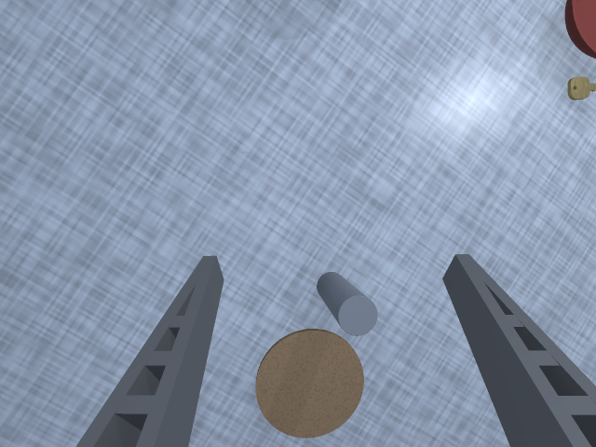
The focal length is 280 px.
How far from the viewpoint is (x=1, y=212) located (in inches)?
8.55

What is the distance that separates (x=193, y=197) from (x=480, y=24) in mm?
298

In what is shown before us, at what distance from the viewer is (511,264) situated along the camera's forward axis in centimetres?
26.9

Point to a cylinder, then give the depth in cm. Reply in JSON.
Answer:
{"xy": [347, 304], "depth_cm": 17.5}

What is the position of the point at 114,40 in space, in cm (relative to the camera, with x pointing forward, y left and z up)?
(22.2, 14.4, 14.3)

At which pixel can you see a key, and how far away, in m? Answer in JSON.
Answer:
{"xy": [580, 88], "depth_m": 0.267}

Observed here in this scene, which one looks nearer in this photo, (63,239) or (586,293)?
(63,239)

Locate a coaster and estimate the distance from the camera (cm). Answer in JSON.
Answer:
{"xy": [309, 383], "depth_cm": 24.6}

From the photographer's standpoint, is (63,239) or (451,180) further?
(451,180)

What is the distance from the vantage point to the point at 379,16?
0.806 feet

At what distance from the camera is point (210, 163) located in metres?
0.23

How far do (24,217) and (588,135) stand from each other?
500 mm

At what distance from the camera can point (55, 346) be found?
0.23m

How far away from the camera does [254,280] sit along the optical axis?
0.792 feet

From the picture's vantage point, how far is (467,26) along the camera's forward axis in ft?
0.84

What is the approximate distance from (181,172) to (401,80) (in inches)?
8.10

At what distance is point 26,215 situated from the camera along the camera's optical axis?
0.22 m

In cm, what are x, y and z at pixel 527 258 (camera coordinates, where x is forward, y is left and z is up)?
(27.1, -21.9, -3.3)

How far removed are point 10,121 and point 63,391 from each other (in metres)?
0.21

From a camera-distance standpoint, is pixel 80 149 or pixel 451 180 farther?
pixel 451 180
